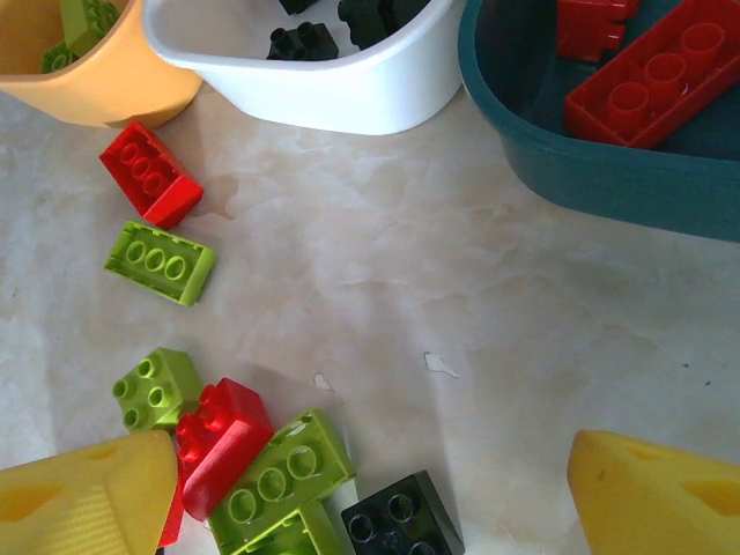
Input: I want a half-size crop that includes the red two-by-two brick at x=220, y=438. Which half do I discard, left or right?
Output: Right
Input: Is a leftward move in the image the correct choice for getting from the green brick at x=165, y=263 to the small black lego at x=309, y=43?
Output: No
